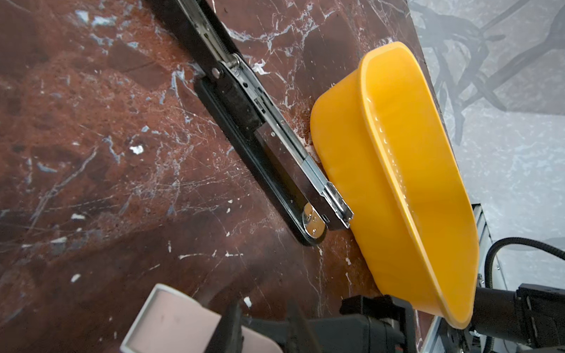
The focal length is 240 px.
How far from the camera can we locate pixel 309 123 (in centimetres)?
22.9

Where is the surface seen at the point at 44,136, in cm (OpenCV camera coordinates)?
(-11.1, -1.7, 10.2)

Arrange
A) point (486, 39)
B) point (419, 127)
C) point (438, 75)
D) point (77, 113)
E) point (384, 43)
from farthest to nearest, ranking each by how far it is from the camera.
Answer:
point (438, 75) > point (486, 39) > point (384, 43) > point (419, 127) > point (77, 113)

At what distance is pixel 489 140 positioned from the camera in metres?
0.583

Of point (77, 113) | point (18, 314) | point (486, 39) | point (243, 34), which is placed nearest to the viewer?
point (18, 314)

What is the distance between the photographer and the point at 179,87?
15.1 centimetres

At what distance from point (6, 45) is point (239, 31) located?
14.5 centimetres

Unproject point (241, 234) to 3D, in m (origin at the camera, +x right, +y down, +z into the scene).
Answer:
(-0.029, 0.038, 0.163)

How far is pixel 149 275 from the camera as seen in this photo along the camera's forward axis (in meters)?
0.121

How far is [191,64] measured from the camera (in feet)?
0.525

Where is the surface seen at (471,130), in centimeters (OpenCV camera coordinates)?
(44.1, -10.1, 60.0)

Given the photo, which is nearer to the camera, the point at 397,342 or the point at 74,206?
the point at 74,206

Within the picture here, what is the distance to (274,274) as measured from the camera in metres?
0.175

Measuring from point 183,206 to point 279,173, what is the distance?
73 mm

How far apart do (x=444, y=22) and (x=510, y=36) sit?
12.5 cm

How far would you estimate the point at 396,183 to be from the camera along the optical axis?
18.4 centimetres

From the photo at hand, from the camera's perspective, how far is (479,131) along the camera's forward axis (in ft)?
1.936

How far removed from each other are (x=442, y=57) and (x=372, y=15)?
30.6 cm

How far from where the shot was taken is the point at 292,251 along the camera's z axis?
191 mm

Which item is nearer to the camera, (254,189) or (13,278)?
(13,278)

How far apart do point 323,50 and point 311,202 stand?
185 millimetres

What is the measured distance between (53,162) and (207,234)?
3.32 inches

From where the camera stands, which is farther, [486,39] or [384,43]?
[486,39]
